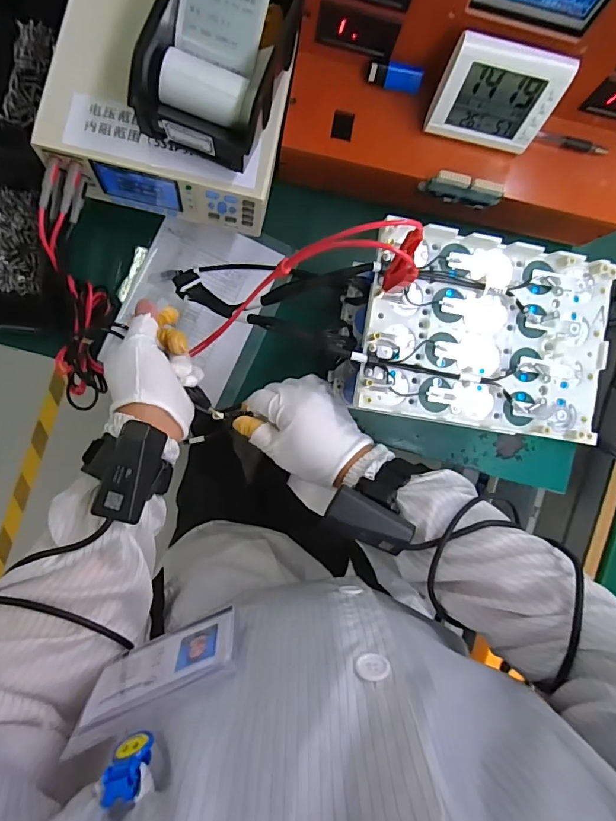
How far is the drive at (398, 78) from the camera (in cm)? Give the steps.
Edges: (367, 72), (422, 82)
True size ≈ 5.8 cm
Apparent size = √((422 - 367)² + (82 - 72)²) = 56 px
Focal length ≈ 450 px
Distance from the camera = focal length · true size / apparent size = 450 · 5.8 / 56 = 46.6 cm
